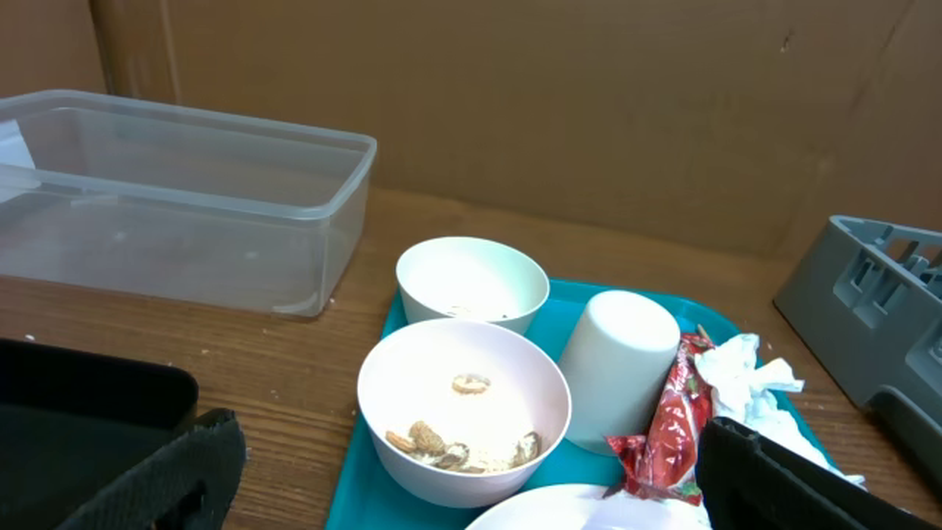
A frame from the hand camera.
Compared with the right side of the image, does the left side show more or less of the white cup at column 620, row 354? Less
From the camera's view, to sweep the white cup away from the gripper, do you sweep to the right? Yes
